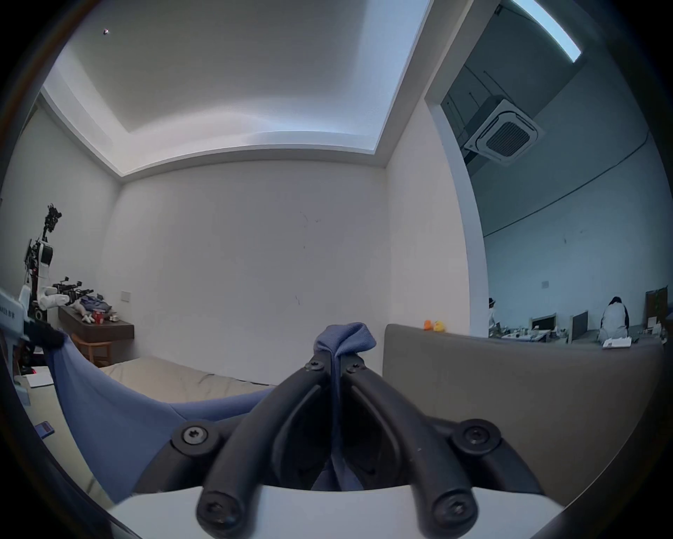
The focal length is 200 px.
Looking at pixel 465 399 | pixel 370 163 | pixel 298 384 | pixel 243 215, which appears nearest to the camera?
pixel 298 384

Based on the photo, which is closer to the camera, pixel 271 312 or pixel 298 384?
pixel 298 384

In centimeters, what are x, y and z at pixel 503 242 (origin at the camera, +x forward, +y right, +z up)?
(437.0, 480.6, 77.2)

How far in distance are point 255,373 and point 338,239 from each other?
3.982 feet

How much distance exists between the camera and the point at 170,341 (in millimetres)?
1210

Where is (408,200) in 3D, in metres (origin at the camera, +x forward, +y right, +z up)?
(1.217, 0.481, 0.459)

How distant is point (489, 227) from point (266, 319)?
643.4cm

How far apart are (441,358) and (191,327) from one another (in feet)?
5.51

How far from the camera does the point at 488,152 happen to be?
2.21m

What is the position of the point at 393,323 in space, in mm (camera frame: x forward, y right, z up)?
(1369, 409, -390)

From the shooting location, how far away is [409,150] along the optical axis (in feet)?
3.81

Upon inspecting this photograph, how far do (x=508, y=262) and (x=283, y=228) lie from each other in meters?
5.86

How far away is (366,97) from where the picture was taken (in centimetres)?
159.8

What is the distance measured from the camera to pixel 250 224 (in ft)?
4.88

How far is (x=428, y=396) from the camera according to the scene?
26.13 inches

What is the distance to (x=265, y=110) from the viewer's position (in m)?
1.60

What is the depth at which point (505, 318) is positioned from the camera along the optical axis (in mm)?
4121

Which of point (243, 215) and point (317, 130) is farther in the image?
point (317, 130)

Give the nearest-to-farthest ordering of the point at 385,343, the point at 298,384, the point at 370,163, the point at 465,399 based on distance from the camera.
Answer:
the point at 298,384 < the point at 465,399 < the point at 385,343 < the point at 370,163

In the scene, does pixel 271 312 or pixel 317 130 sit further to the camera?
pixel 317 130

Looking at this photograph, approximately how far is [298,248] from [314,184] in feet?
2.00

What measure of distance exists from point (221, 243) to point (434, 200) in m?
1.54

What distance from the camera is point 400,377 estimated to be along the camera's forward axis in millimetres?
983
